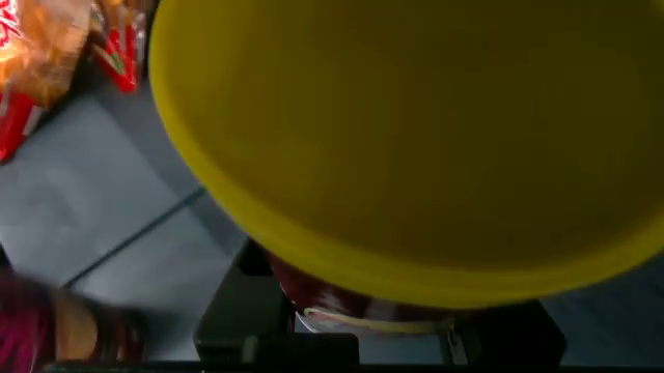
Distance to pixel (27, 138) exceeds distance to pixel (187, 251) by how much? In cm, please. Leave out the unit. 5.4
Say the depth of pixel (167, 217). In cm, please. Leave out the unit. 31.0
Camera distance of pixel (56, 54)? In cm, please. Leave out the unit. 31.9
